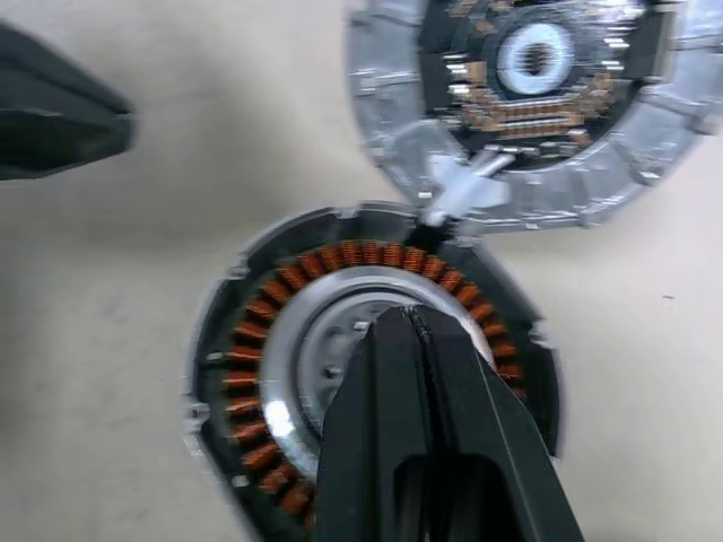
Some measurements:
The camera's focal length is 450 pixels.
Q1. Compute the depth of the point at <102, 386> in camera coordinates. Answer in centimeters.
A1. about 11.9 centimeters

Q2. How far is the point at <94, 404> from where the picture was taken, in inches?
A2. about 4.6 inches

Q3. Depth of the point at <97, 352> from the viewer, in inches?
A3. about 4.8 inches

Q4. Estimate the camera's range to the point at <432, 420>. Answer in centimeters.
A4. about 6.2 centimeters

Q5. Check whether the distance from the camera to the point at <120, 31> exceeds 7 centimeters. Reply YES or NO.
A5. YES

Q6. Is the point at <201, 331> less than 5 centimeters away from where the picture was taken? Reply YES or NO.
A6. NO

